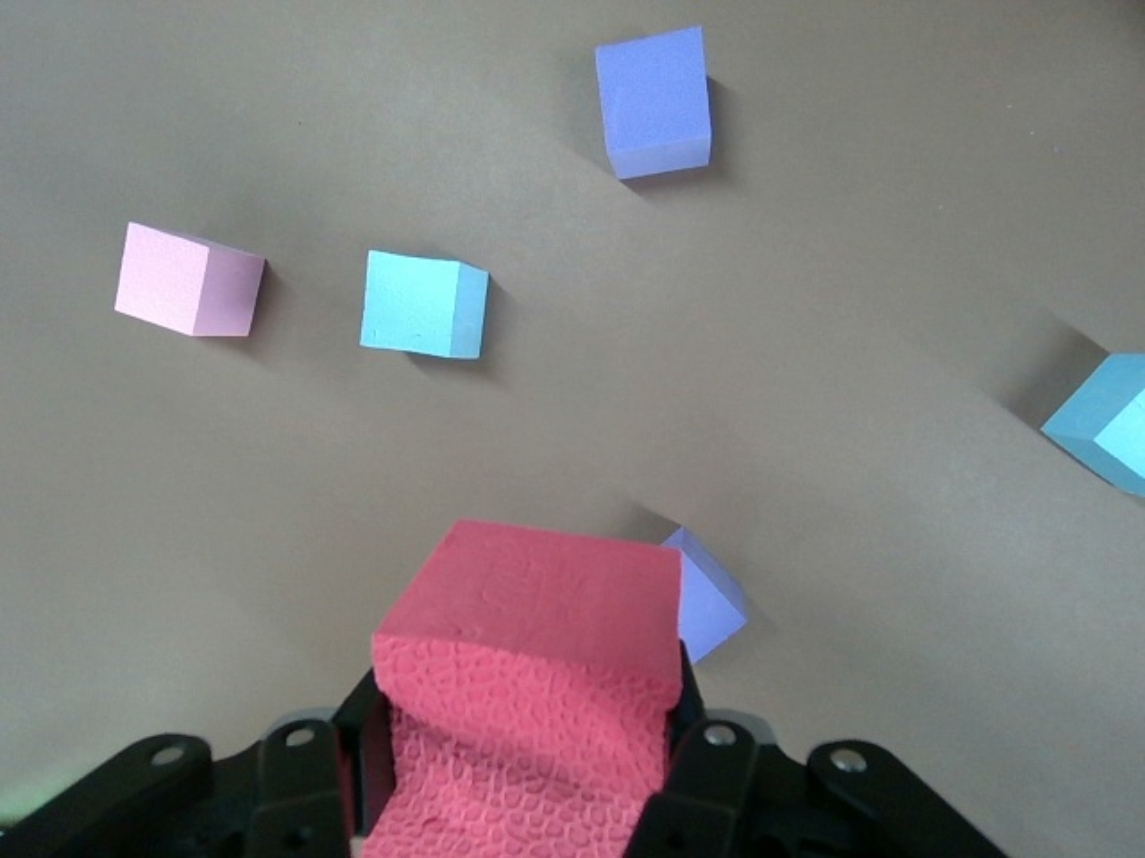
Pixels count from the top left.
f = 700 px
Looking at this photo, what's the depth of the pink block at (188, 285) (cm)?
44.8 centimeters.
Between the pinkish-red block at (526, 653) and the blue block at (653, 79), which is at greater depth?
The blue block.
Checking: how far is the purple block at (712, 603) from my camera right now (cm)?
42.0 centimeters.
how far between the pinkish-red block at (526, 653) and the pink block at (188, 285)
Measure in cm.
42.4 centimeters.
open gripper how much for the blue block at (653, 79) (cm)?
6.0 centimeters.
